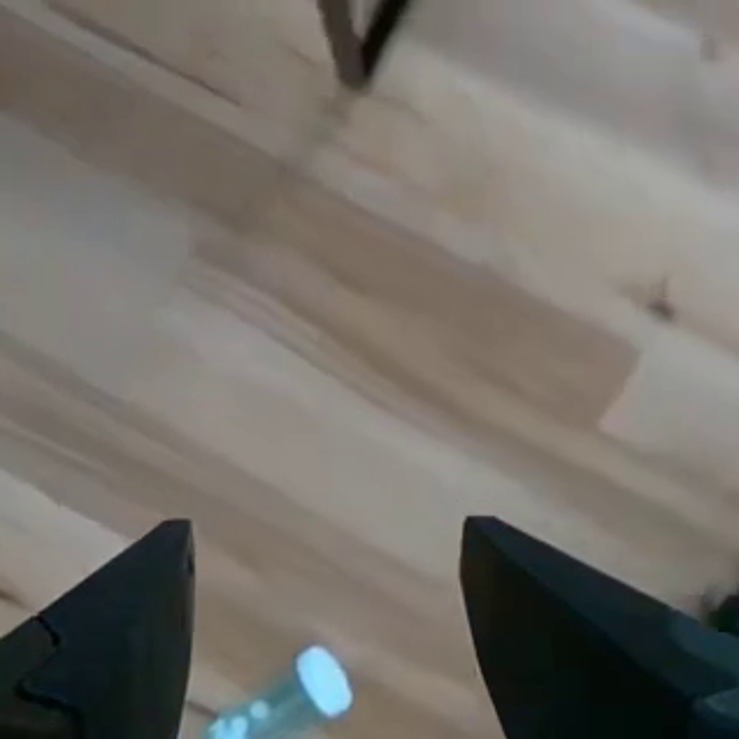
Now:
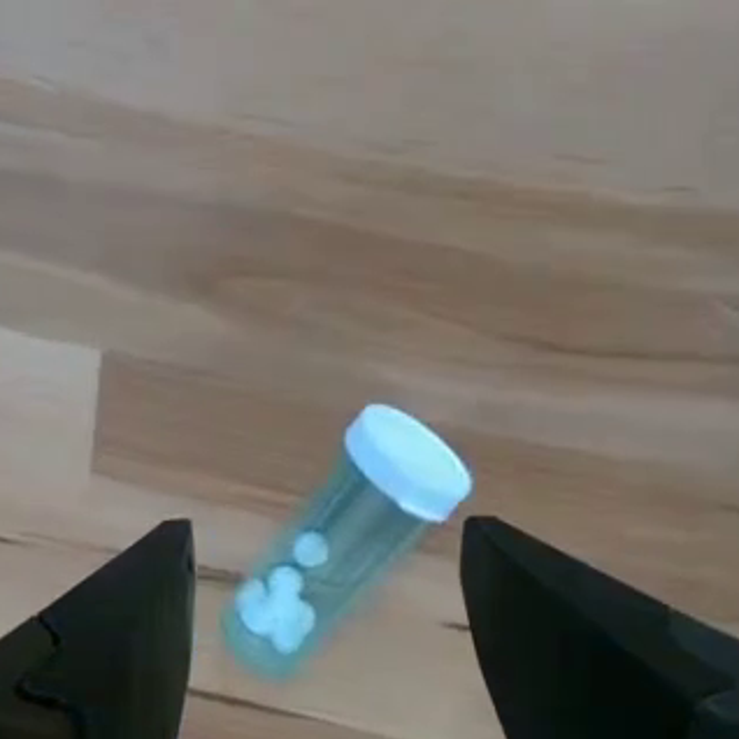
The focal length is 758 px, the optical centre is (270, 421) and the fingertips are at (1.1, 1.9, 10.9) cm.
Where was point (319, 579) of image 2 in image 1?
[258, 730]
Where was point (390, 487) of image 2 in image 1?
[313, 691]
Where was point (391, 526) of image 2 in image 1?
[306, 713]
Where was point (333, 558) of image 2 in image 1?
[270, 719]
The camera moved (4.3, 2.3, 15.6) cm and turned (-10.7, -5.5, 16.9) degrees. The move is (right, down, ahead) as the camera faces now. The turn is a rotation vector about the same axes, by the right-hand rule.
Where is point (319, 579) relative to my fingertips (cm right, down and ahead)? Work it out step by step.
Match in image 1: (258, 730)
Lens distortion: small
Corrected for the turn = (258, 730) rotated by (10.7, 5.5, -16.9) degrees = (395, 559)
Disparity in x = 395 - 319 = 76 px
Pixels from centre = 395 - 270 = 125 px
Depth = (focal length · move right - pixels from centre · move ahead) / disparity = (758 · 4.3 - 125 · 15.6) / 76 = (3259.4 - 1950) / 76 = 1309.4 / 76 = 17.2 cm
Right of the camera = (x - centre x) · depth / focal length = (319 - 270) · 17.2 / 758 = 1.1 cm
Down from the camera = (y - centre y) · depth / focal length = (579 - 421) · 17.2 / 758 = 3.6 cm
From the fingertips = (right, down, depth) - fingertips = (1.1, 3.6, 17.2) - (1.1, 1.9, 10.9) = (0.0, 1.7, 6.3) cm
Would closing now pinch that exact spot? no
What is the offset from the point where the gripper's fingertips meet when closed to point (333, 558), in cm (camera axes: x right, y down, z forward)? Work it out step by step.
Match in image 1: (270, 719)
Lens distortion: small
Corrected for the turn = (270, 719) rotated by (10.7, 5.5, -16.9) degrees = (403, 546)
Disparity in x = 403 - 333 = 70 px
Pixels from centre = 403 - 270 = 133 px
Depth = (focal length · move right - pixels from centre · move ahead) / disparity = (758 · 4.3 - 133 · 15.6) / 70 = (3259.4 - 2074.8) / 70 = 1184.6 / 70 = 16.9 cm
Right of the camera = (x - centre x) · depth / focal length = (333 - 270) · 16.9 / 758 = 1.4 cm
Down from the camera = (y - centre y) · depth / focal length = (558 - 421) · 16.9 / 758 = 3.1 cm
From the fingertips = (right, down, depth) - fingertips = (1.4, 3.1, 16.9) - (1.1, 1.9, 10.9) = (0.3, 1.2, 6.0) cm
Would closing now pinch that exact spot? no
